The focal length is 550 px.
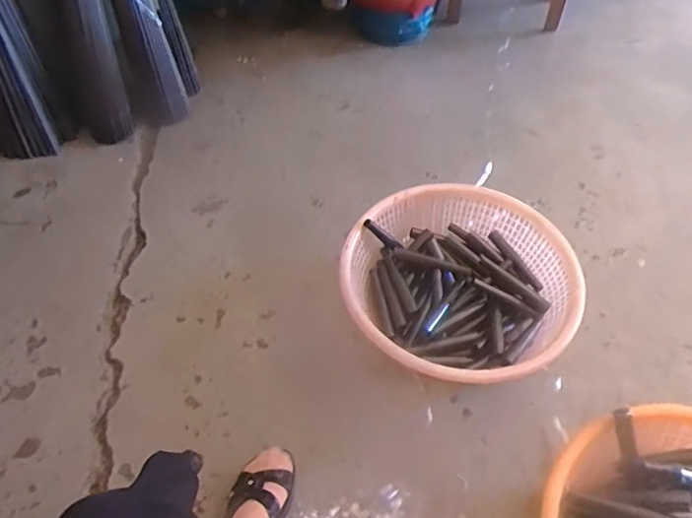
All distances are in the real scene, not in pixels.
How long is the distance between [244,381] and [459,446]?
374 mm

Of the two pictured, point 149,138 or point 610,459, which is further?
point 149,138

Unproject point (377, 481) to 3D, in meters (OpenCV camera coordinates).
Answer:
(0.047, 0.335, 0.831)

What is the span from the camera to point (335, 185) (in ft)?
4.034

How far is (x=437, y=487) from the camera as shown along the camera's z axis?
2.746ft

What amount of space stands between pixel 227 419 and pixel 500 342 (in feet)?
1.538

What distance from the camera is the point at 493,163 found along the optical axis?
1.272 metres

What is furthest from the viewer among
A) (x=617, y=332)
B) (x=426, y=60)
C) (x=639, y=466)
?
(x=426, y=60)

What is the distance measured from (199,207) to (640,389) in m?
0.928

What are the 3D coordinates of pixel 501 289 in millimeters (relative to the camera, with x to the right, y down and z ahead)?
(285, 55, 1010)

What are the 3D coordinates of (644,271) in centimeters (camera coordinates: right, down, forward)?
(59.5, 2.5, 109.9)

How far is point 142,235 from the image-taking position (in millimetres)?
1132

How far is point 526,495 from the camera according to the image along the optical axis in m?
0.834

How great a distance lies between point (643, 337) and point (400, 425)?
48.4cm

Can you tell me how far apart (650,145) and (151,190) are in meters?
1.148

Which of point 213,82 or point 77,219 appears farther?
point 213,82

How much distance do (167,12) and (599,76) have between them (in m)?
1.109

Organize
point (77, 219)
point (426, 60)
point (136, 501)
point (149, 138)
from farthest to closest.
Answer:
1. point (426, 60)
2. point (149, 138)
3. point (77, 219)
4. point (136, 501)

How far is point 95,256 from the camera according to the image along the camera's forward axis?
109.6 centimetres

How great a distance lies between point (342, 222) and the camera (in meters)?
1.172

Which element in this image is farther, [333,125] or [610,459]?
[333,125]

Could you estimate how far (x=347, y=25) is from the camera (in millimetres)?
1647

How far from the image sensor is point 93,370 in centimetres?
94.9
